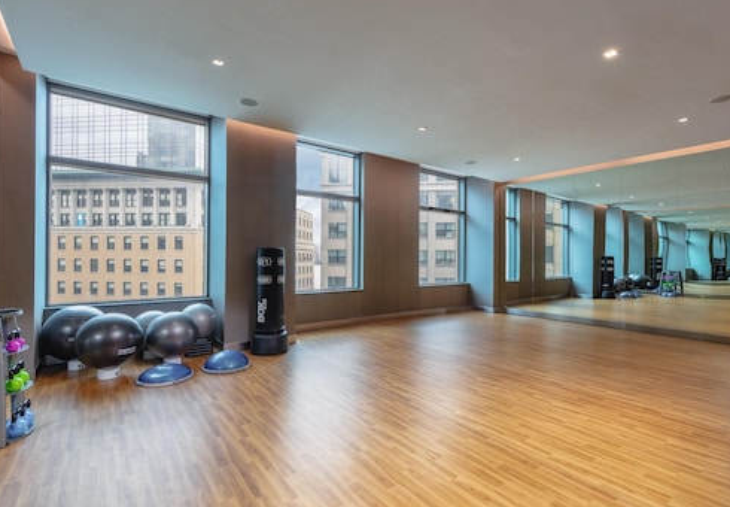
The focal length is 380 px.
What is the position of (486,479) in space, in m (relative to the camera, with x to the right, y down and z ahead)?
(0.80, 1.48, 2.43)

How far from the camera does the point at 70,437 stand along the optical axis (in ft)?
9.70

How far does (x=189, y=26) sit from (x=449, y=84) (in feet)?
9.13

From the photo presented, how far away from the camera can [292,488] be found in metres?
2.33

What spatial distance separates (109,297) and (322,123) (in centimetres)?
401

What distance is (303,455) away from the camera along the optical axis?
2727mm

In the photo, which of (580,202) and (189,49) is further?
(580,202)

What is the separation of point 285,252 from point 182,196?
1826 mm

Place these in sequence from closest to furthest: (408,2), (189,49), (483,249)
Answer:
1. (408,2)
2. (189,49)
3. (483,249)

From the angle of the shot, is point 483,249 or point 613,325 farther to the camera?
point 483,249

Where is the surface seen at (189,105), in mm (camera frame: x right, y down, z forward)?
(-2393, -2012, 5237)

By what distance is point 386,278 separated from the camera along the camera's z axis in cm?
849

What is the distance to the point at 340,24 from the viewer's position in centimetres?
343

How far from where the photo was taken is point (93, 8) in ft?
10.7

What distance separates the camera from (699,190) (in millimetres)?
7442

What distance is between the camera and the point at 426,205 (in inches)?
373

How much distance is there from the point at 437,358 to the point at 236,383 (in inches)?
108

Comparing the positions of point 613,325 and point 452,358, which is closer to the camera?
point 452,358

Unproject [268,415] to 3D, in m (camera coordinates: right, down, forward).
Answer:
(-0.88, 1.49, 3.41)

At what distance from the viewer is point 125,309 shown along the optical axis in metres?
5.38

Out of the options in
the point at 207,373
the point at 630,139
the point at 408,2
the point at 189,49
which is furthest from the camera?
the point at 630,139

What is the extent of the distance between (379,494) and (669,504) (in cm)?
170

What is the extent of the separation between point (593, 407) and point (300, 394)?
2922mm
